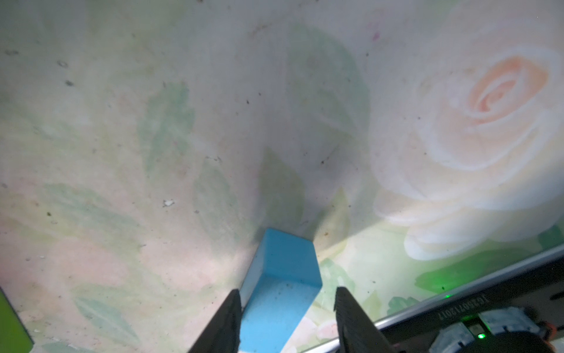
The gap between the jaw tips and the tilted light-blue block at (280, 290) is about 1.3 cm.
